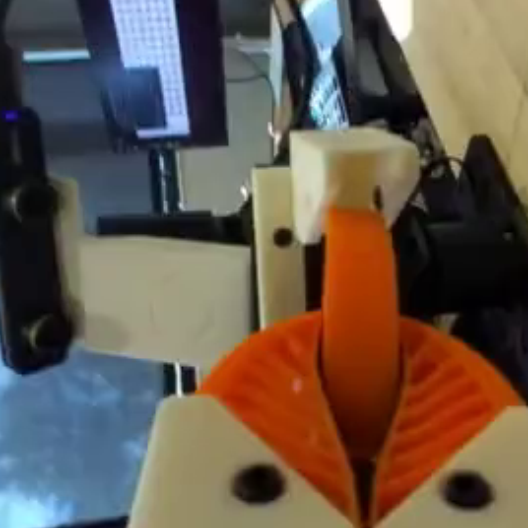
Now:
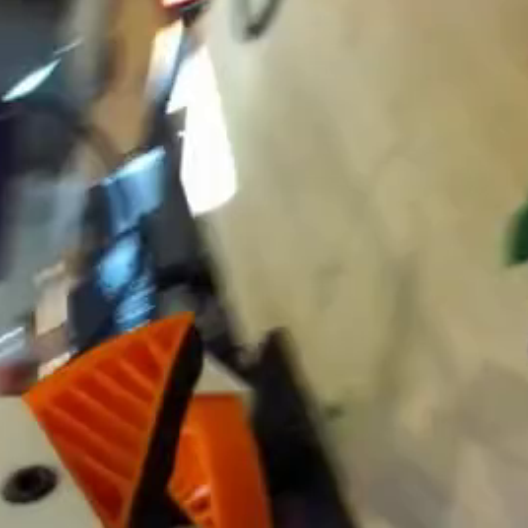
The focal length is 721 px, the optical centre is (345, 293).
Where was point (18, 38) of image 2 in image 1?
out of view
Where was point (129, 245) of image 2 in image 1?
[323, 79]
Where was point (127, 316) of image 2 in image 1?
hidden
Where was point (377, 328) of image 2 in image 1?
out of view
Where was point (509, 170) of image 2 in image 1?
out of view
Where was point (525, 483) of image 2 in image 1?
out of view
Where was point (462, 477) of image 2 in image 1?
out of view
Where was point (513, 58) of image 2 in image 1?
out of view
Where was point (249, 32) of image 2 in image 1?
out of view
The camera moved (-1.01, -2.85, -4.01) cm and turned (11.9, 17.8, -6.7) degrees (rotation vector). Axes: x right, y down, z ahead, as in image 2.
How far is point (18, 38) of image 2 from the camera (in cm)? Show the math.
Same point in image 1: out of view, so can't triangulate
Estimated depth ≈ 321.2 cm
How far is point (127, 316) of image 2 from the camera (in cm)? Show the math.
Same point in image 1: hidden, so can't triangulate
Estimated depth ≈ 89.9 cm
